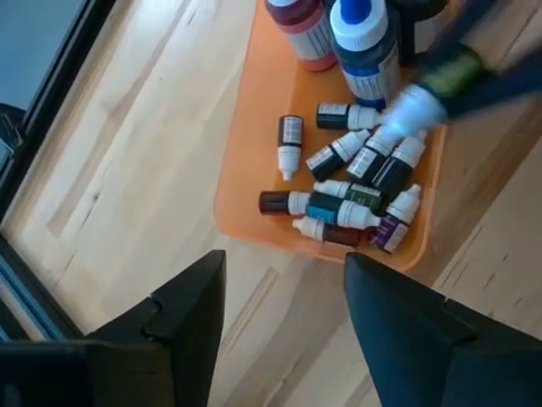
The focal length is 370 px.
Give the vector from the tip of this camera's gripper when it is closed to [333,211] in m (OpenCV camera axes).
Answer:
(0.036, -0.014, 0.141)

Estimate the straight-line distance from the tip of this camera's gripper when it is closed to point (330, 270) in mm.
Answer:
170

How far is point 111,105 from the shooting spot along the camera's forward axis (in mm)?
375

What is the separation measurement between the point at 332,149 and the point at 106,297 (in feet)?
0.829

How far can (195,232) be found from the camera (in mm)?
318

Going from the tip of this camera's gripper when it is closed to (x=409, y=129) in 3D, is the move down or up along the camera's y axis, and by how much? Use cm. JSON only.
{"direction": "up", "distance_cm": 5.4}

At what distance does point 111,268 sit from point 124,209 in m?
0.058

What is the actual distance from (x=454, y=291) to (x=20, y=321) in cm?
40.3

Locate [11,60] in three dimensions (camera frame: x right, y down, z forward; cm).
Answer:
(-129.8, -71.6, 177.2)

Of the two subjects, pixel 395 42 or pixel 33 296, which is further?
pixel 33 296

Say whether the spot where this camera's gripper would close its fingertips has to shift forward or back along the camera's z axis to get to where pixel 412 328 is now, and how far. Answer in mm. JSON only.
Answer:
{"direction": "back", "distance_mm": 38}

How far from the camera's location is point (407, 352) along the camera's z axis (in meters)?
0.073

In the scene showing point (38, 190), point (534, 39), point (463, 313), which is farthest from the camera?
point (38, 190)

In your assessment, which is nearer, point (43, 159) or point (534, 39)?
point (534, 39)

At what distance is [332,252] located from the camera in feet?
0.894

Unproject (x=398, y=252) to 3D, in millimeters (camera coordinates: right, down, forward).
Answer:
(87, 34, 255)

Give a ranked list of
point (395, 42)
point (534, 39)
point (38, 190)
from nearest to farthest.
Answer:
point (395, 42)
point (534, 39)
point (38, 190)

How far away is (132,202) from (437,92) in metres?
0.283

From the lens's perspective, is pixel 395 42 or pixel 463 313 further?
pixel 395 42

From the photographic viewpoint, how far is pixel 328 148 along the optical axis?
0.271 m

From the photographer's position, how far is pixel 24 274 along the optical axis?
37.9 cm

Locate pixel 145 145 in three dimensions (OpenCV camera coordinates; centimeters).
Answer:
(-12.3, -5.7, 35.2)

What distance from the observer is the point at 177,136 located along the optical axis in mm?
339

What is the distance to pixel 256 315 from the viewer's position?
288 millimetres

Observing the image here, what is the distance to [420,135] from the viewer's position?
25.1 centimetres

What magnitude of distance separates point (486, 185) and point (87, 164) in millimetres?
360

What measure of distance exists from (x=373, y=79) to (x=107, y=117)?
27.4 centimetres
